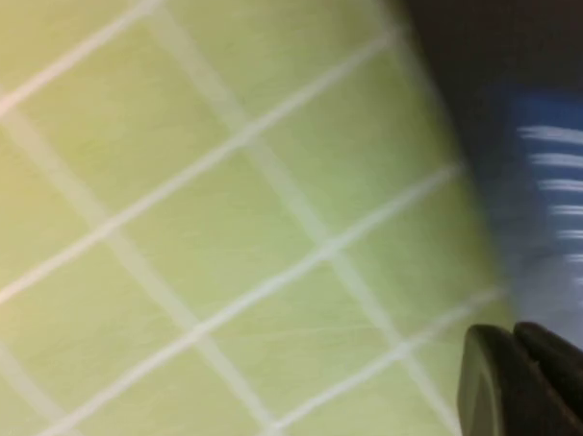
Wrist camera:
[request] For this image, determine the depth of pixel (348, 419). Answer in centimetres. Answer in a sentence.
[reply] The depth of pixel (348, 419) is 21.4 centimetres.
[request] For this image, determine the depth of the mat at (171, 225). Answer in centimetres. Answer in a sentence.
[reply] The depth of the mat at (171, 225) is 19.1 centimetres.
[request] For this image, determine the depth of pixel (239, 61). Answer in centimetres. Answer in a sentence.
[reply] The depth of pixel (239, 61) is 18.2 centimetres.
[request] For this image, determine the depth of pixel (88, 288). Answer in centimetres. Answer in a sentence.
[reply] The depth of pixel (88, 288) is 19.2 centimetres.
